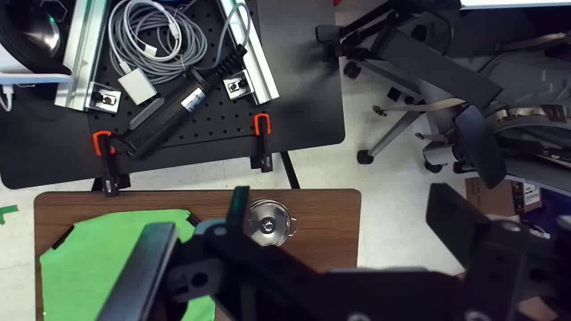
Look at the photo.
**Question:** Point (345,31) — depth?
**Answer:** 60.7cm

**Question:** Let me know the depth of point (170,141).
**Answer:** 58.7cm

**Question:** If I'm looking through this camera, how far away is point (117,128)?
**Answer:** 56.3cm

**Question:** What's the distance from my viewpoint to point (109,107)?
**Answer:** 54.6cm

